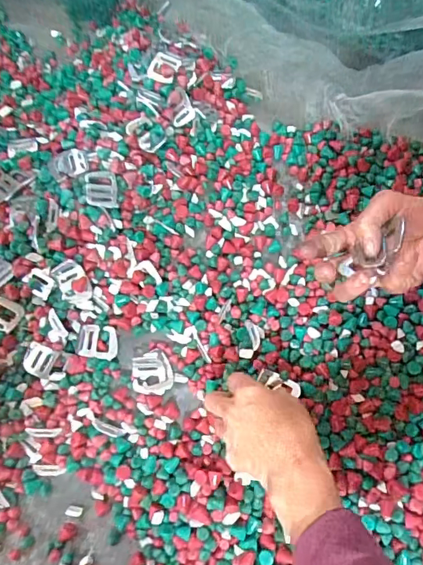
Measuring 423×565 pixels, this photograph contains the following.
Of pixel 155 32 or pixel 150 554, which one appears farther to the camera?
pixel 155 32

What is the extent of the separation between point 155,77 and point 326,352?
0.38 metres

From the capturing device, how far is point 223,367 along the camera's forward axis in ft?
1.60

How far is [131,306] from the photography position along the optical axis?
51.2cm

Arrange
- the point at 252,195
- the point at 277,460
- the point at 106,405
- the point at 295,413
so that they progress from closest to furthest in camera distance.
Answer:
the point at 277,460 < the point at 295,413 < the point at 106,405 < the point at 252,195

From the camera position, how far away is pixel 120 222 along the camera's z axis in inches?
20.94

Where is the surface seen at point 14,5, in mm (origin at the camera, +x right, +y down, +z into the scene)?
(-274, -389, 685)

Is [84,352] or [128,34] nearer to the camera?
[84,352]

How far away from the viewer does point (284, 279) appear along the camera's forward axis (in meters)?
0.51

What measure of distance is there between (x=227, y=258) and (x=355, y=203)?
0.522ft

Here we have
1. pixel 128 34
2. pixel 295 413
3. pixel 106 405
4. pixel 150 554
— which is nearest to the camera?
pixel 295 413

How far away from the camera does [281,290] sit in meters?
0.50

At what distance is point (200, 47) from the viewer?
0.61 m

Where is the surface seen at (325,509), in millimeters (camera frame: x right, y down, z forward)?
(76, 150, 297)

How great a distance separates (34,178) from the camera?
0.55 meters

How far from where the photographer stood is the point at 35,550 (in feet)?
1.52

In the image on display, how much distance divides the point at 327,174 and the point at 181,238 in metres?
0.19

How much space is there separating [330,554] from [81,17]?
692 mm

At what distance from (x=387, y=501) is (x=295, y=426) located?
152mm

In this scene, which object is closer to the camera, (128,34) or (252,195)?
(252,195)

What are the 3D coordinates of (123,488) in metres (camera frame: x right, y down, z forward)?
(-0.087, 0.205, 0.466)

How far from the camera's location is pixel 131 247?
528 mm

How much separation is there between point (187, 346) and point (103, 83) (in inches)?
14.12
